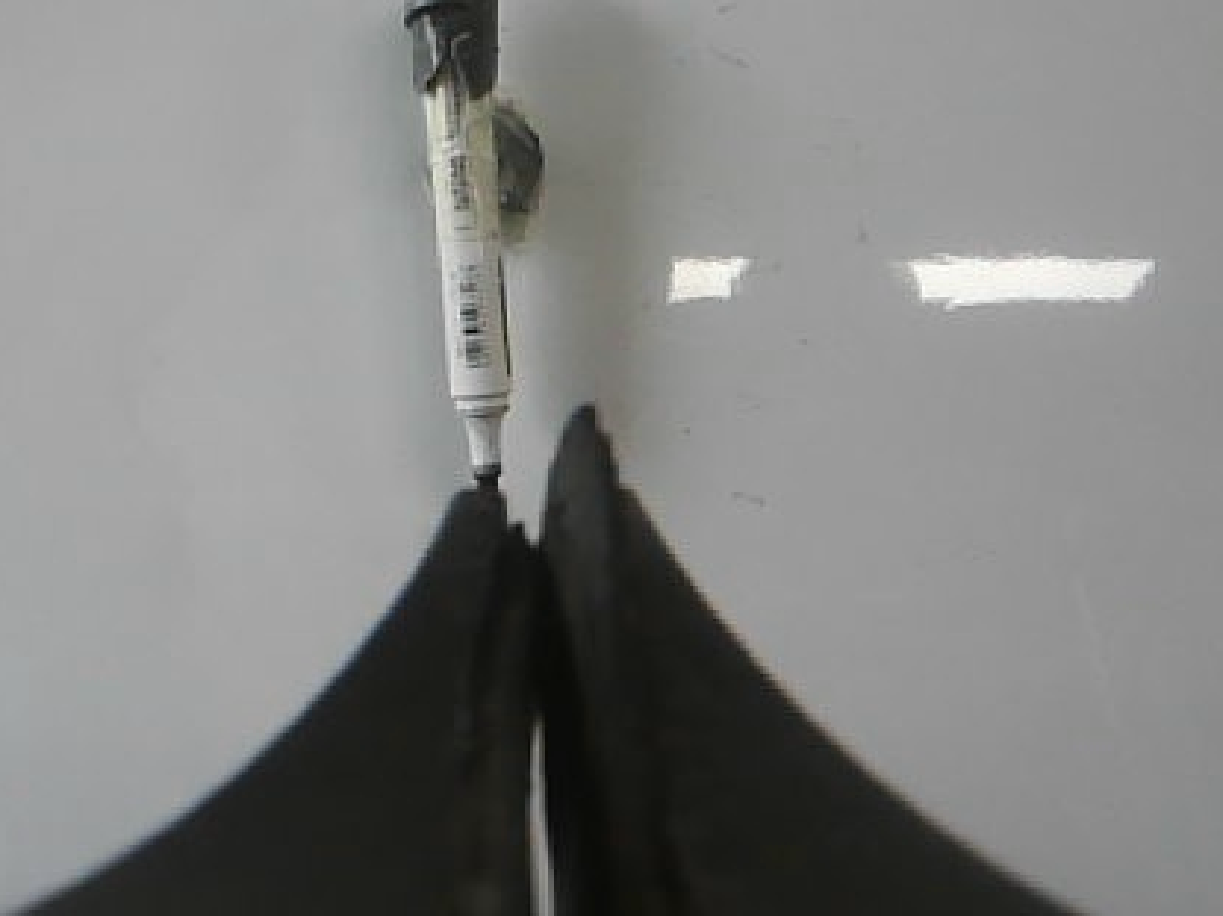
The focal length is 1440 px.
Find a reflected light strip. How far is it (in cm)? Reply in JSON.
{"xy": [950, 281], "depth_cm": 35.8}
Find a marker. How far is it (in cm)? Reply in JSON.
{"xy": [461, 107], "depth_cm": 26.3}
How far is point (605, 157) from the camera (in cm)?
36.5
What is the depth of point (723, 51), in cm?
36.7
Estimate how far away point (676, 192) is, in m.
0.36
